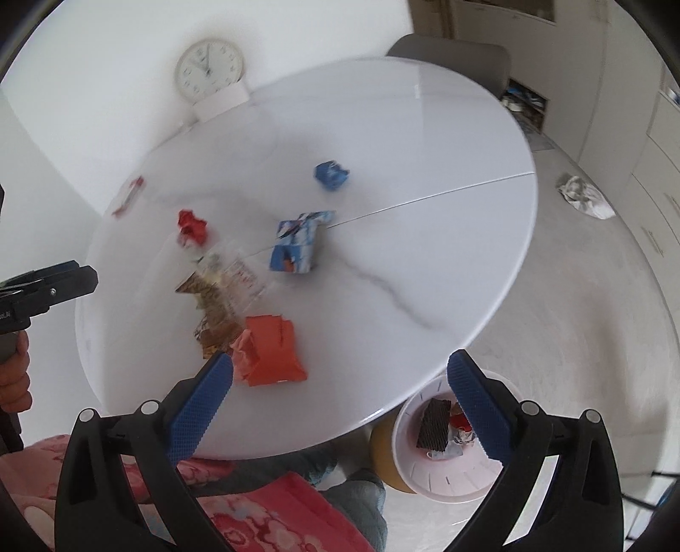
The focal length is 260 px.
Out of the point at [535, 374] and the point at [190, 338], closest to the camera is the point at [190, 338].
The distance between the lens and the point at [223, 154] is 51.1 cm.
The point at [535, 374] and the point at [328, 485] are 89.3 cm apart.
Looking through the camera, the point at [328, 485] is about 75.5 cm away.
